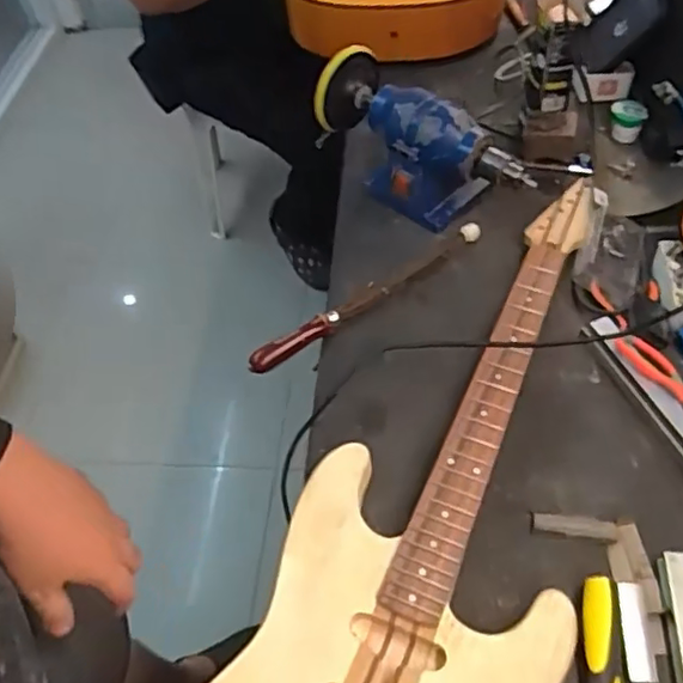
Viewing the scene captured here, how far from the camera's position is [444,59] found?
1.186 m

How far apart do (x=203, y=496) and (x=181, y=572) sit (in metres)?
0.164

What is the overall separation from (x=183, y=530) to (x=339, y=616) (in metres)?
1.032

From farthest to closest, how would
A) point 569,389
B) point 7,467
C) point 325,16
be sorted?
point 325,16 > point 569,389 > point 7,467

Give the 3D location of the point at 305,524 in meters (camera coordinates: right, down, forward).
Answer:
(-0.032, 0.171, 0.674)

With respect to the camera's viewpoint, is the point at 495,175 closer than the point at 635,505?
No

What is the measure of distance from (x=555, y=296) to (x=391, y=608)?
0.410 meters

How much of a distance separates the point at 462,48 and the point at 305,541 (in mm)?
911

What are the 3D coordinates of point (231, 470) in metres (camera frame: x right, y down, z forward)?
(-0.244, 0.289, 1.630)

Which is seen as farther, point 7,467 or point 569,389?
point 569,389

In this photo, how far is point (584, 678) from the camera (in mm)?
583

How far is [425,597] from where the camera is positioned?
0.620 metres

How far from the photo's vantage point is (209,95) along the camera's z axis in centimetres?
142.9

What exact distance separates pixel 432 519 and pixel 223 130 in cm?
165.5

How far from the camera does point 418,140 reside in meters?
0.876

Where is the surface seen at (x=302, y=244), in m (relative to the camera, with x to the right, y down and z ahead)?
(-0.102, -0.267, 1.907)

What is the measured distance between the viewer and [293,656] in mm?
614

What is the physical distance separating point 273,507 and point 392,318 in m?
0.835

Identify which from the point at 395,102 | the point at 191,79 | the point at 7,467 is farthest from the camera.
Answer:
the point at 191,79

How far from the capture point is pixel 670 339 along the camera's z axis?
2.608 feet

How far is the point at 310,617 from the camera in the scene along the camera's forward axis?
24.78 inches

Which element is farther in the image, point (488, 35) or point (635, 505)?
point (488, 35)

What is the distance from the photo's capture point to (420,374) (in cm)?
78.7
